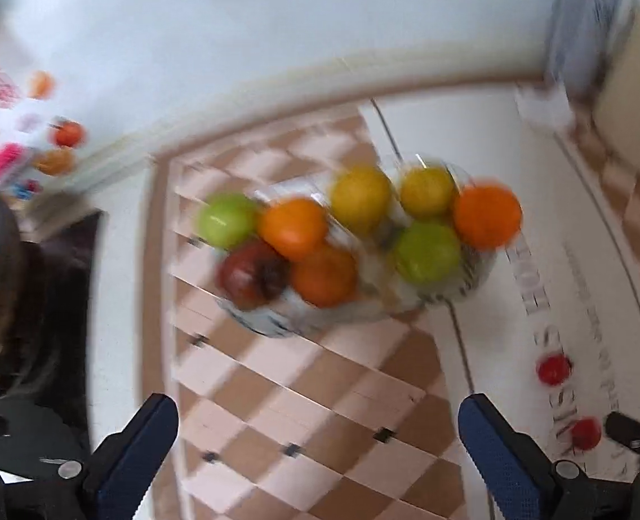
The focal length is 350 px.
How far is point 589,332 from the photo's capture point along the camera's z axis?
26.1cm

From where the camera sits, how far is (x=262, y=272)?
0.28m

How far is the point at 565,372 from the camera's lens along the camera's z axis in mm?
234

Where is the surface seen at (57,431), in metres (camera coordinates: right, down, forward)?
(-0.353, 0.218, 0.318)

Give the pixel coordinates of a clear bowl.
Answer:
(449, 296)

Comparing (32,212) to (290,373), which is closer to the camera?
(290,373)

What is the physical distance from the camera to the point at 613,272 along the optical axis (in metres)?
0.28

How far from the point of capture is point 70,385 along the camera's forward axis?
0.34m

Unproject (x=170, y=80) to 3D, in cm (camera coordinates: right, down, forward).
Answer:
(-19.5, -24.3, 38.4)

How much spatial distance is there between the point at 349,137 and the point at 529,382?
0.34m

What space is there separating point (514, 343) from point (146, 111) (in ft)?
1.75

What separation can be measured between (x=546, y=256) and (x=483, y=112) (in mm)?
216

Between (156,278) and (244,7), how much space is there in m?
0.34

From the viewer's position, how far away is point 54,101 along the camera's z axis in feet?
1.10

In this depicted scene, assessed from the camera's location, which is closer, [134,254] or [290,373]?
[290,373]

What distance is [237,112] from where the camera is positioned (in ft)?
1.48

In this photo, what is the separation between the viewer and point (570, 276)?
0.947 ft

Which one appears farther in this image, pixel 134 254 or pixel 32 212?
pixel 32 212
